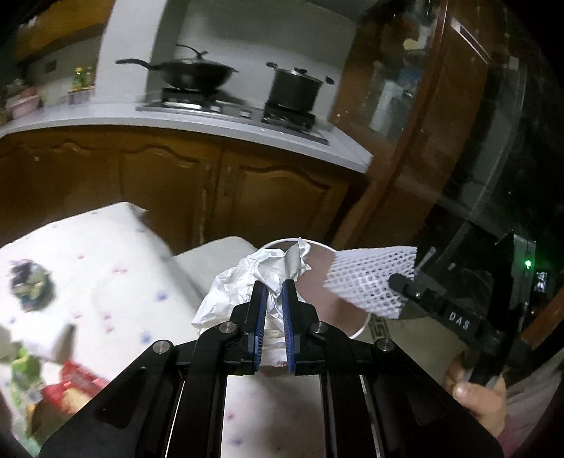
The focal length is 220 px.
Input: Work out how far the spot at pixel (395, 128) is from the camera's viewpoint. Report lengths in mm.
Output: 581 millimeters
Input: How far would I have to move to get from the spot at pixel (294, 226) to the spot at pixel (395, 128) in a straight line in mm?
Output: 521 millimeters
Input: Need the closer of the spot at pixel (294, 226) and the spot at pixel (152, 119) to the camera.
Output: The spot at pixel (152, 119)
